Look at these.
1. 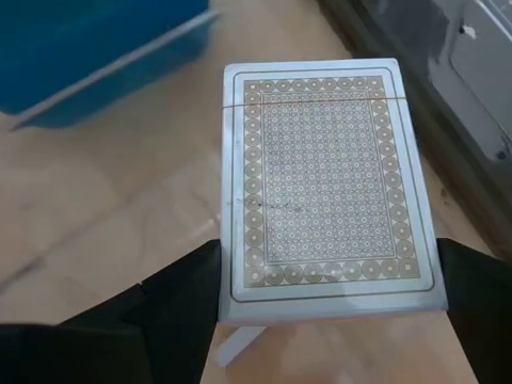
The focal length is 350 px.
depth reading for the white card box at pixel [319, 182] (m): 0.11
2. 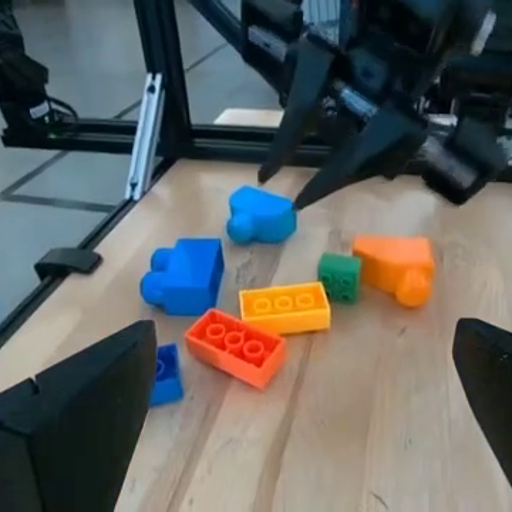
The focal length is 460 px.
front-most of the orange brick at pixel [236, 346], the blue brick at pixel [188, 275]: orange brick
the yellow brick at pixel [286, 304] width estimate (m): 0.04
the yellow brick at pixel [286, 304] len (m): 0.07
